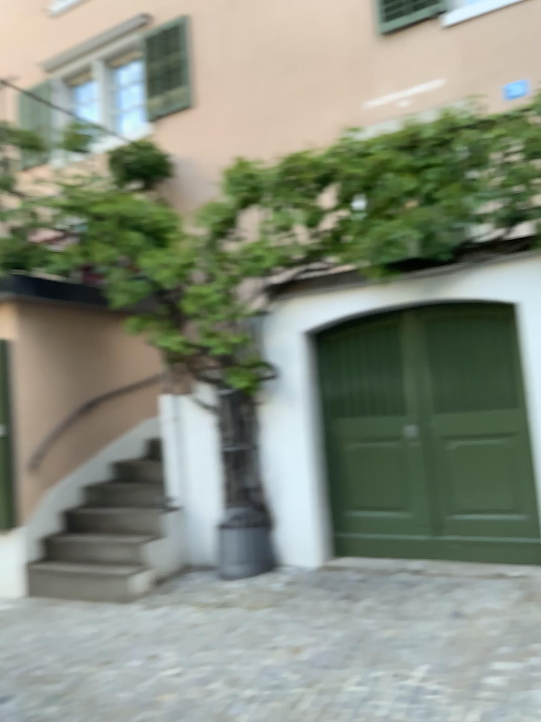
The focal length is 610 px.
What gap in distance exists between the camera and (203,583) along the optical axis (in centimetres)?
467

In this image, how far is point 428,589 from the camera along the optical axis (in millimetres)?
3918

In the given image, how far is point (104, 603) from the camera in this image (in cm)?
462

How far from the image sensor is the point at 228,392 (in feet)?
16.3

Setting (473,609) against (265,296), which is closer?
(473,609)

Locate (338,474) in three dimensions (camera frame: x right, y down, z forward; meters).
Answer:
(0.55, 0.96, 4.86)

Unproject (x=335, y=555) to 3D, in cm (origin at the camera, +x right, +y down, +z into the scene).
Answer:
(52, 159, 480)

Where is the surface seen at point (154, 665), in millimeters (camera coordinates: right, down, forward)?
(-640, 1749, 3416)

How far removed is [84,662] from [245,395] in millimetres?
2222

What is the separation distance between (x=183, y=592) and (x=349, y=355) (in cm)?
220

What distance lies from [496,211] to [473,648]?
103 inches

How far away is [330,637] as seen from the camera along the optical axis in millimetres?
3443

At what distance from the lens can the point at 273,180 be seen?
483cm

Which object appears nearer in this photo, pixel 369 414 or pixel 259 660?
pixel 259 660

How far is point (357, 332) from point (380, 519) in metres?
1.45

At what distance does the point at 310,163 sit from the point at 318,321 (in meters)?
1.22

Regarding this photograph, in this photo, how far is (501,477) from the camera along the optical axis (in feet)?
14.0

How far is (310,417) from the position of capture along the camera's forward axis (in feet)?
16.0

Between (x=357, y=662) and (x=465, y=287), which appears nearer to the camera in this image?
(x=357, y=662)

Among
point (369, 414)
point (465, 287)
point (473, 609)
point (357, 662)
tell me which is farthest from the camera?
point (369, 414)

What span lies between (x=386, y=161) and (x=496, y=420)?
2.03m

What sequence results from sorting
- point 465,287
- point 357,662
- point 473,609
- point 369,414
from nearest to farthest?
1. point 357,662
2. point 473,609
3. point 465,287
4. point 369,414

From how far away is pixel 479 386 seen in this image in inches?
172
